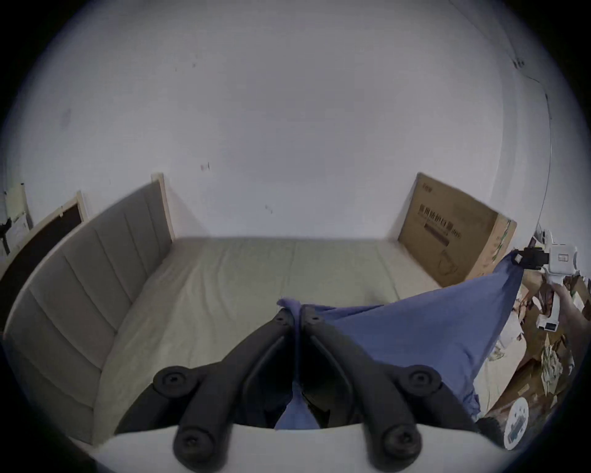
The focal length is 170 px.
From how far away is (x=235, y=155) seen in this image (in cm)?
75.0

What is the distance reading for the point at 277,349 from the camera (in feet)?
0.232

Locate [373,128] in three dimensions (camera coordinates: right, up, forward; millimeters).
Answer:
(414, 579, 757)

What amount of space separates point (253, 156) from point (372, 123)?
0.649 meters

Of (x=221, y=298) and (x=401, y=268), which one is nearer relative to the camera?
(x=221, y=298)

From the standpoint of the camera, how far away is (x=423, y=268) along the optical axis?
850mm

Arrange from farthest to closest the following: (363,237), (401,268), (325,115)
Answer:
(363,237) → (401,268) → (325,115)

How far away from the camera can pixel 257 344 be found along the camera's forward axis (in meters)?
0.070

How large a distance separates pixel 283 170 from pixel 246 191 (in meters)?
0.217

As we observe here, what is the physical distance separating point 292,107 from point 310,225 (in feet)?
2.099

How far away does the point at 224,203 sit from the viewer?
0.866 meters

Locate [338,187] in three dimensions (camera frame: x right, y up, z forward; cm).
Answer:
(23.2, 27.1, 91.2)

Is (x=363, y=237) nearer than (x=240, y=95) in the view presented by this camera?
No

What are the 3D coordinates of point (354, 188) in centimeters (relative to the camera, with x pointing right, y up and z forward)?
(32.8, 27.2, 92.6)

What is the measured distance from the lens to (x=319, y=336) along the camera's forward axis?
2.97 inches

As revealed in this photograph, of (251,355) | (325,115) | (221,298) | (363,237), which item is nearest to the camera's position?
(251,355)

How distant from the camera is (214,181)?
797mm

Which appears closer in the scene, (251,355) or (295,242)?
(251,355)

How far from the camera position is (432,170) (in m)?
0.915

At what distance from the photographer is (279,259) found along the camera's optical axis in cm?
82.3

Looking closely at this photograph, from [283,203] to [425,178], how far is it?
90.6 centimetres

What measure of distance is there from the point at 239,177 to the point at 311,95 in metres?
0.539

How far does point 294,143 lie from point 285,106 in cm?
18.6
